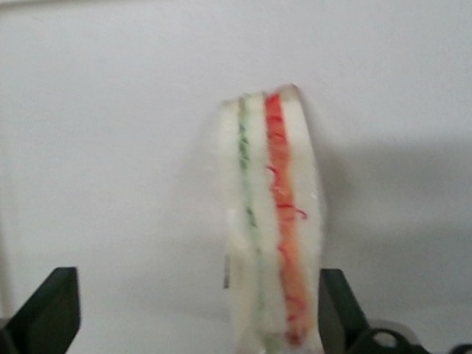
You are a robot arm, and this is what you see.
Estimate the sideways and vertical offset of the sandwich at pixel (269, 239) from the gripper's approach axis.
1.3 inches to the right; 1.3 inches down.
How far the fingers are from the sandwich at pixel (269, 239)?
4.8 inches.
